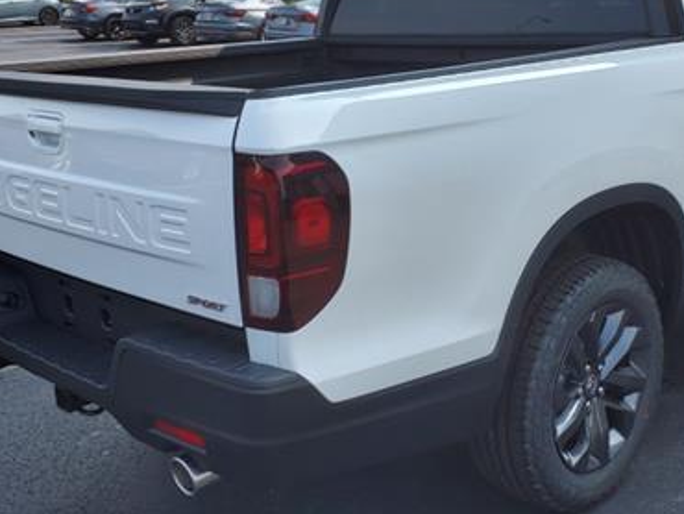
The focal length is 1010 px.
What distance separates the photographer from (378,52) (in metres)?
4.25

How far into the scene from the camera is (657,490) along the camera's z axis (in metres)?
3.25

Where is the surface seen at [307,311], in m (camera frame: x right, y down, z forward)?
(-0.08, 0.12, 2.27)

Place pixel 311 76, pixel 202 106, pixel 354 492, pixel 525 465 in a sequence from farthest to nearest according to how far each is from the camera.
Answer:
pixel 311 76 → pixel 354 492 → pixel 525 465 → pixel 202 106

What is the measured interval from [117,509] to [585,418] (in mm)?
1564

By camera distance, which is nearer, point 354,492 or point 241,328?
point 241,328

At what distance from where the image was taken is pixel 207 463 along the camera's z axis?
7.88ft

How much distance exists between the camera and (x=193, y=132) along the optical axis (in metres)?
2.32

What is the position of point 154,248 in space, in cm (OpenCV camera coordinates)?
(-46, -2, 250)

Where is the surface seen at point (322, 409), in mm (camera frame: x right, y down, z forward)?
(-43, 349, 2328)

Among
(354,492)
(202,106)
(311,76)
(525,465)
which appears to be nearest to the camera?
(202,106)

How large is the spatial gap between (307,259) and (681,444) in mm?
1948

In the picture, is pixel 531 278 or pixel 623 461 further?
pixel 623 461

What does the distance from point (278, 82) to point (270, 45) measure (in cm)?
20

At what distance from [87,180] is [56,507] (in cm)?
135

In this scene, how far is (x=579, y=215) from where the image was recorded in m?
2.81

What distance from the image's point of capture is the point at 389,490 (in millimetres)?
3417

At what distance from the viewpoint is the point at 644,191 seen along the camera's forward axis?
9.88ft

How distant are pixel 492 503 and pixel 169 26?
2160 cm

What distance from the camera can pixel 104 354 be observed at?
9.42 ft

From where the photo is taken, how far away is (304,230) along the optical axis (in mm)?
2225

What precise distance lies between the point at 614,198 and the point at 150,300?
1354 mm
